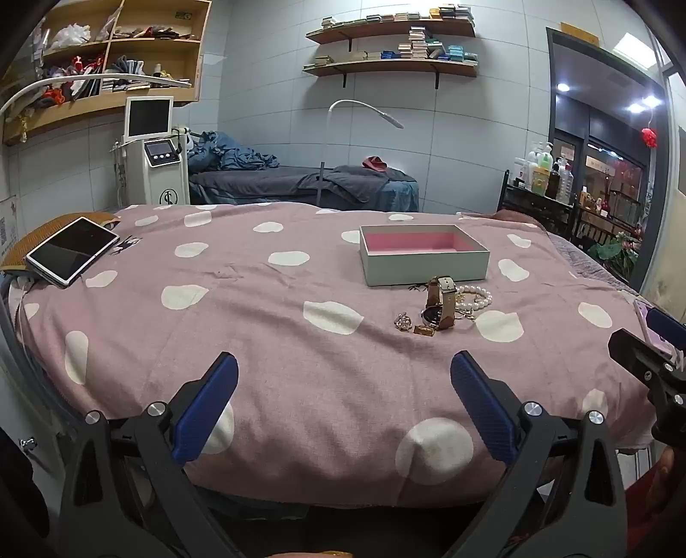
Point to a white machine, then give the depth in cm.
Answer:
(157, 150), 109.3 cm

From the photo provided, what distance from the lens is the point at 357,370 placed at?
0.738 feet

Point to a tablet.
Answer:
[73, 249]

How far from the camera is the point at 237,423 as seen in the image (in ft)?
0.589

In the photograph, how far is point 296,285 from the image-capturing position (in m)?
0.358

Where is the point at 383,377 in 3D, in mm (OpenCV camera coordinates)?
(36, 89, 219)

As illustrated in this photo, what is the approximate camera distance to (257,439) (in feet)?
0.572

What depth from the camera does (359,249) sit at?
50.6cm

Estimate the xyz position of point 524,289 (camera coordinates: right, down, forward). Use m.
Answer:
(0.292, 0.019, 0.350)

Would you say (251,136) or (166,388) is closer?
(166,388)

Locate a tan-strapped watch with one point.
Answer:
(440, 303)

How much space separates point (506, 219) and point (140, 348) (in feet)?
3.023

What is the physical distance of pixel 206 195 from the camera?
159.4cm

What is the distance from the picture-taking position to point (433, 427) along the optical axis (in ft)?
0.581

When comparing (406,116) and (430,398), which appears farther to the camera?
(406,116)

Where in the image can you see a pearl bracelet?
(476,298)

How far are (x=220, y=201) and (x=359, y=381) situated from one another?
1653 millimetres

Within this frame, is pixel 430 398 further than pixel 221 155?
No

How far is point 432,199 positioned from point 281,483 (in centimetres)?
169.4

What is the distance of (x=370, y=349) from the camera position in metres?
0.247

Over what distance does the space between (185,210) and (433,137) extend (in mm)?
1446
